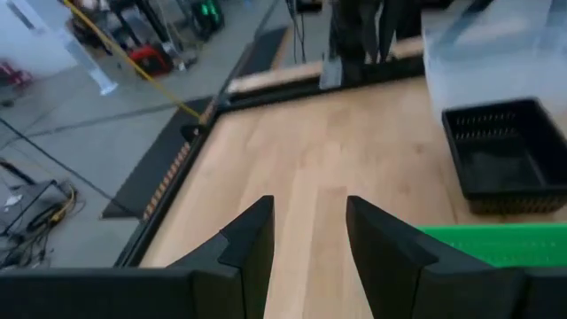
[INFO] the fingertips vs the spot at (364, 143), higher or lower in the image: Lower.
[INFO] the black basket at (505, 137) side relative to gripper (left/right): Right.
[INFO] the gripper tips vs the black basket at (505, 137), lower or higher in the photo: Lower.
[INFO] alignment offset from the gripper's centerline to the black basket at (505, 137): Right: 30.0 centimetres / down: 4.9 centimetres.
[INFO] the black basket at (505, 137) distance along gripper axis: 29.6 centimetres.
